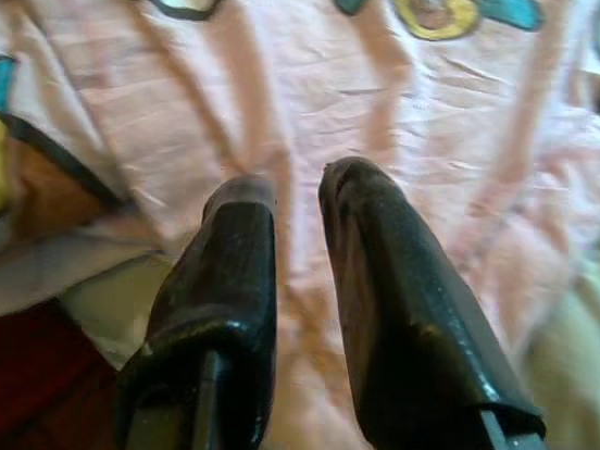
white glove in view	N.
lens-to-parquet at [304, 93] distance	No parquet visible.
